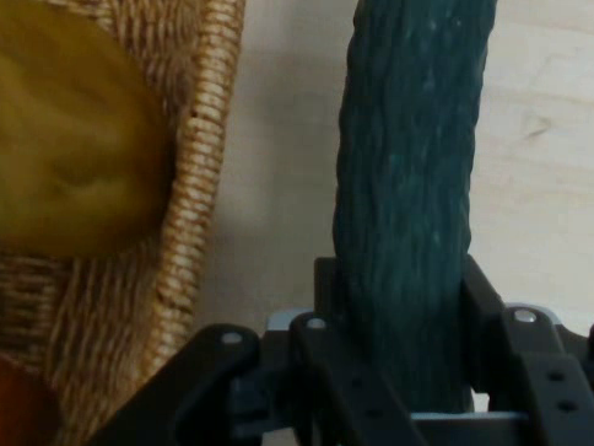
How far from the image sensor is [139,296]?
0.222 metres

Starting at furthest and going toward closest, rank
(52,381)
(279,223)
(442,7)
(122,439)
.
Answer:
(279,223), (52,381), (442,7), (122,439)

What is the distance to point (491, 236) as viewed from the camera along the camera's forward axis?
25.5 cm

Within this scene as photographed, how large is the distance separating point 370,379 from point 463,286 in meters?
0.056

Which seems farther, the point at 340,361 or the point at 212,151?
the point at 212,151

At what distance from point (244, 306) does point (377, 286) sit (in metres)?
0.090

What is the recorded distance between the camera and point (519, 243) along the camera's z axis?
0.837 ft

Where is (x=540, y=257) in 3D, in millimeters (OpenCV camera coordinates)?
(82, 12, 255)

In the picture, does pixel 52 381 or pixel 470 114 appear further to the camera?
pixel 52 381

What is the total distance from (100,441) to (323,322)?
0.049m

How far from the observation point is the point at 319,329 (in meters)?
0.141

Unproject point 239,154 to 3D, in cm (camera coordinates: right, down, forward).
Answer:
(-1.9, -2.3, 25.0)

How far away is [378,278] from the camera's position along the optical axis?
163mm

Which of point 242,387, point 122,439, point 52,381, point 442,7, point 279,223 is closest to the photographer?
point 122,439

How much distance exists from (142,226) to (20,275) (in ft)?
0.232

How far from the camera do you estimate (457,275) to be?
16.8cm

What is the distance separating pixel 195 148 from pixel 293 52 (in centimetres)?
9.5

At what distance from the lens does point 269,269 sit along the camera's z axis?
0.810 feet

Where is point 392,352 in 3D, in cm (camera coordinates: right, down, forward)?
(2.1, 2.8, 16.2)

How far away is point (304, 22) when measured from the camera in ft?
0.843

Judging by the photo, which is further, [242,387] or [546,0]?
[546,0]

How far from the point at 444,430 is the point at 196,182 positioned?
8.4 cm

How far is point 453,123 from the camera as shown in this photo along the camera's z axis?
164 millimetres
